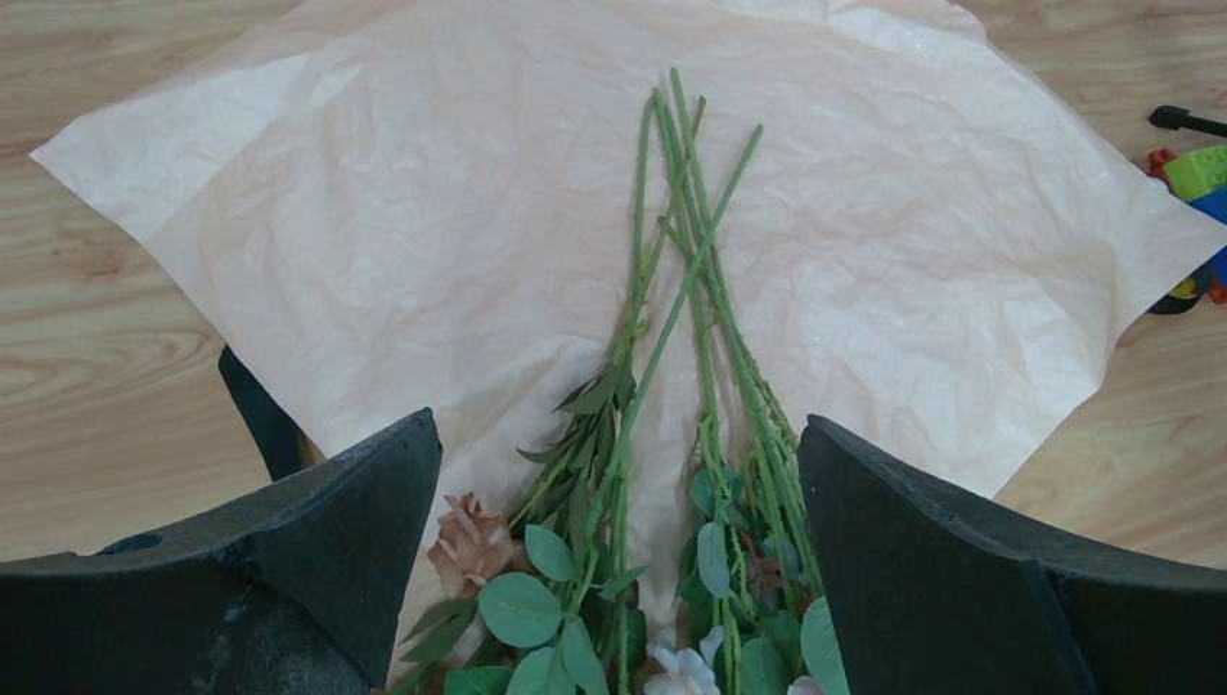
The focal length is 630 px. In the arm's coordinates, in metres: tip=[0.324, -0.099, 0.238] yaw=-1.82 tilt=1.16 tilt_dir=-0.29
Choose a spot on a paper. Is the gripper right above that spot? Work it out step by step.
Paper: pixel (362, 217)
Spot straight below the gripper: (578, 481)
Offset right in the image ≈ -0.132 m
Offset up in the image ≈ 0.149 m
Image right, in the arm's axes = (cos(yaw), sin(yaw)) = (cos(-1.82), sin(-1.82)) = (-0.247, -0.969)
Image up, in the arm's axes = (-sin(yaw), cos(yaw)) = (0.969, -0.247)
Move = offset right * image right + offset up * image up = -0.132 * (-0.247, -0.969) + 0.149 * (0.969, -0.247) = (0.177, 0.091) m
Target = tip + move = (0.324, -0.099) + (0.177, 0.091) = (0.501, -0.008) m
Length of the move = sqrt(0.177^2 + 0.091^2) = 0.199 m
Lined up (within 0.02 m)? 0.199 >= 0.02, so no
